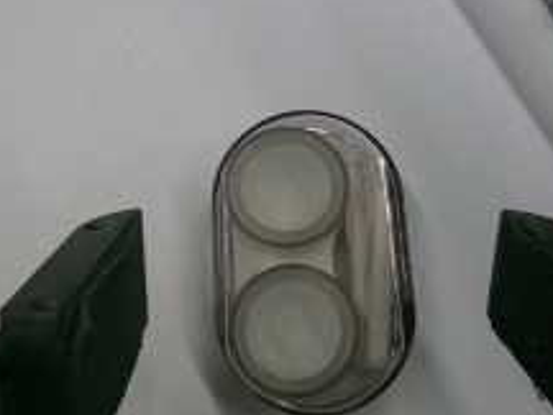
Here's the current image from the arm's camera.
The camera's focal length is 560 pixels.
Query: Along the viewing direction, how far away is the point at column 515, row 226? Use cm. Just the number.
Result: 9.1
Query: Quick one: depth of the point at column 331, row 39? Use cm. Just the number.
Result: 14.7
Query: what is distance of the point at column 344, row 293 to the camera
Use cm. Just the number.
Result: 11.4
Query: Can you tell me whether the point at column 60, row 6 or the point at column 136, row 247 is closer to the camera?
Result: point at column 136, row 247
